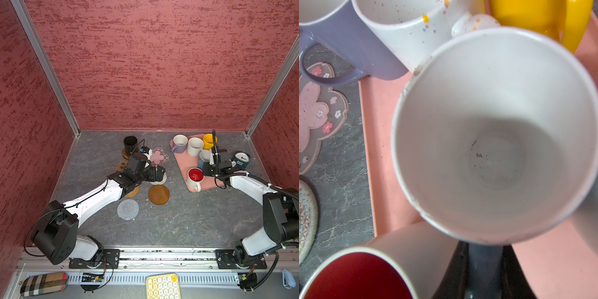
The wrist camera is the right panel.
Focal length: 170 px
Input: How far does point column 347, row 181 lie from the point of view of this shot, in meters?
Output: Roughly 0.231 meters.
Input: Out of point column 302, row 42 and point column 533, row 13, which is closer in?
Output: Point column 533, row 13.
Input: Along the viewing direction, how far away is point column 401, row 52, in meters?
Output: Roughly 0.130 meters.
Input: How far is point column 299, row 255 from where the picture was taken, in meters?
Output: Roughly 0.226 meters.
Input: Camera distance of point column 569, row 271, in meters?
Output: Roughly 0.123 meters.
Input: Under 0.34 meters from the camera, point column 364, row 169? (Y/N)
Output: Y.
